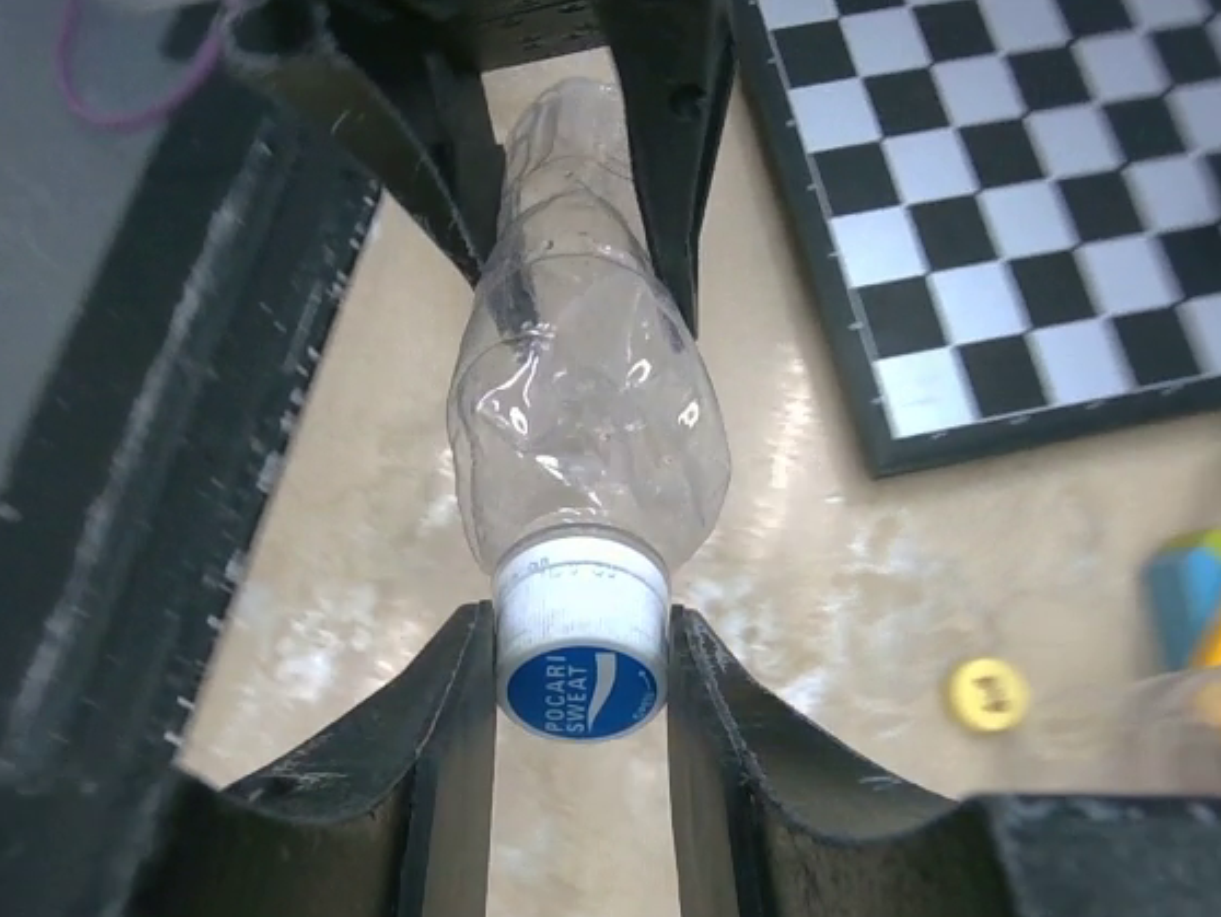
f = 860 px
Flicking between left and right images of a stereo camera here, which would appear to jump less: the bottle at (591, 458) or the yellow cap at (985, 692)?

the yellow cap

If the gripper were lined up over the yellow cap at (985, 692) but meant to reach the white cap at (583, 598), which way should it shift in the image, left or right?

left

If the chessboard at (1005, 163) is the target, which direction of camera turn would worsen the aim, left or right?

left

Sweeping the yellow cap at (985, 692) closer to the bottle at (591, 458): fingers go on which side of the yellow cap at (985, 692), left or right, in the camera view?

right

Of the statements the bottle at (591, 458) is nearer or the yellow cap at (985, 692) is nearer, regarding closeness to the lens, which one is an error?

the yellow cap is nearer

